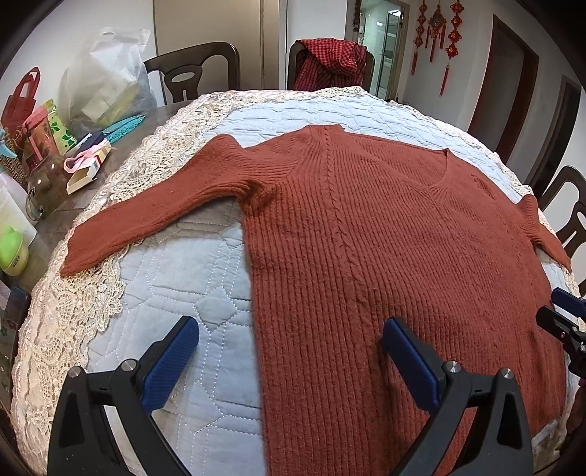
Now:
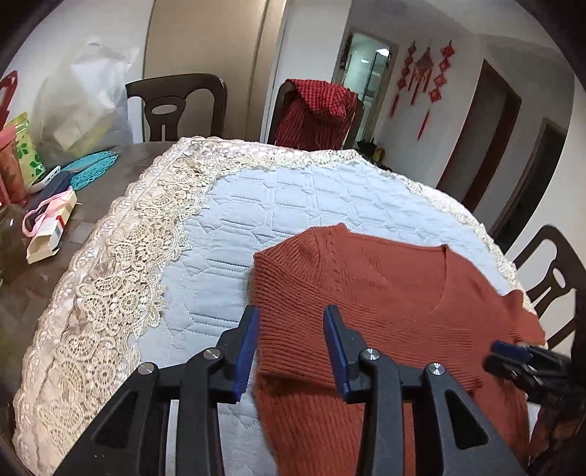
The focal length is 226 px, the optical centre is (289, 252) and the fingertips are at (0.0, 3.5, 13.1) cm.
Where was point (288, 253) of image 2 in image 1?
[287, 139]
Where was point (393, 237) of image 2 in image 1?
[390, 138]
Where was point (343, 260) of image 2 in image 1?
[336, 144]
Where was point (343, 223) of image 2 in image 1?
[340, 125]
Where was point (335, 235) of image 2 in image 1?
[330, 130]
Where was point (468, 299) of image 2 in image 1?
[474, 191]
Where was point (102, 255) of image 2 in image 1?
[134, 168]
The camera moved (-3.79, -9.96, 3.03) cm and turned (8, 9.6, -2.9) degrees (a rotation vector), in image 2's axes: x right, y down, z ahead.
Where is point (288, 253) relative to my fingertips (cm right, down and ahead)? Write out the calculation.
Same point in image 1: (287, 139)
Lens distortion: too large to triangulate
Estimated depth ≈ 22.4 cm
Right of the camera = (x - centre x) · depth / focal length = (288 - 289) · 22.4 / 226 = -0.1 cm
Down from the camera = (y - centre y) · depth / focal length = (253 - 252) · 22.4 / 226 = 0.1 cm
From the fingertips = (right, down, depth) - fingertips = (-0.1, 0.1, 22.4) - (0.0, 3.5, 13.1) = (-0.1, -3.4, 9.3) cm
Between the fingers? no
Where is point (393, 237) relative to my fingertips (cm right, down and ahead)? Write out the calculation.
Same point in image 1: (390, 138)
Lens distortion: too large to triangulate
Estimated depth ≈ 29.6 cm
Right of the camera ≈ 14.7 cm
Down from the camera ≈ -2.0 cm
From the fingertips = (right, down, depth) - fingertips = (14.7, -2.0, 29.6) - (0.0, 3.5, 13.1) = (14.7, -5.5, 16.5) cm
Between the fingers? no
